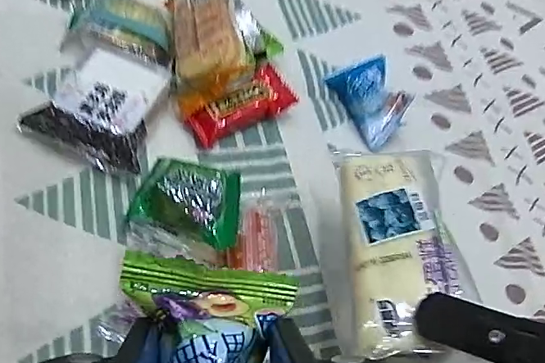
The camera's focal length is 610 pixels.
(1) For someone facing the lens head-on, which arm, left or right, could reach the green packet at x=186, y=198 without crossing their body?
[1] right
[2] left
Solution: 1
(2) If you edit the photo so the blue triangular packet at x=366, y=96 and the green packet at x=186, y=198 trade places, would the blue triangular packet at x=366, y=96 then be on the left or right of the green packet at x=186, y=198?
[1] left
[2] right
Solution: 1
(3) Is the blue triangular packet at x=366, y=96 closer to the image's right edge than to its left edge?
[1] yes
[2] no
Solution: 1
